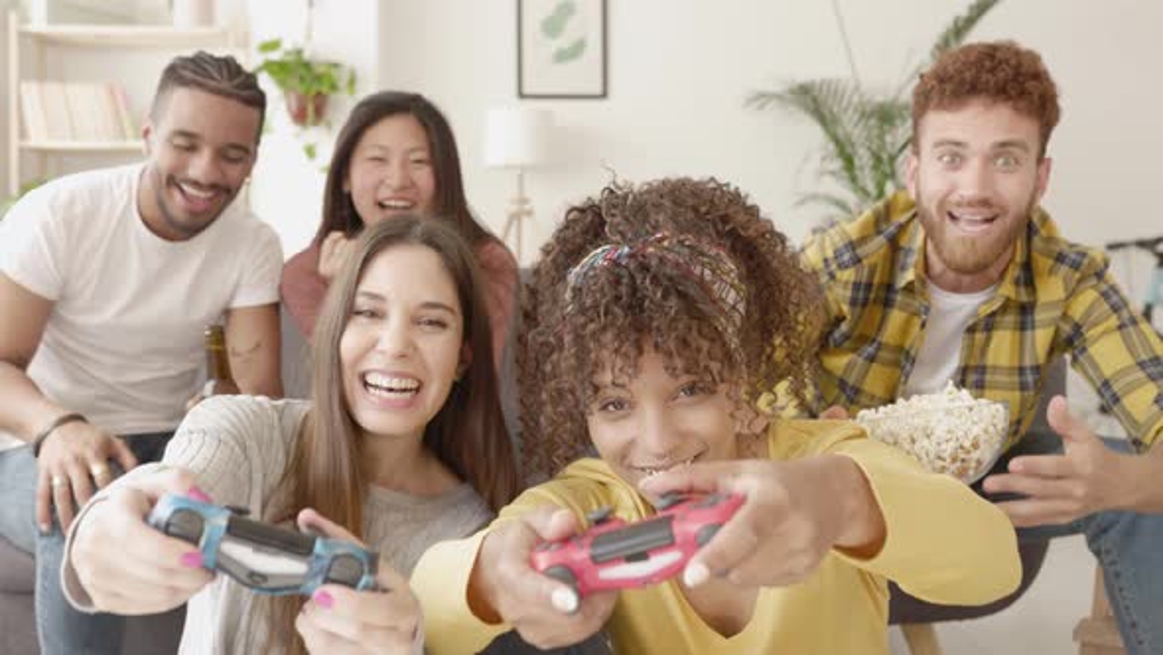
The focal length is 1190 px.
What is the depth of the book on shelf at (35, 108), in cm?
523.4
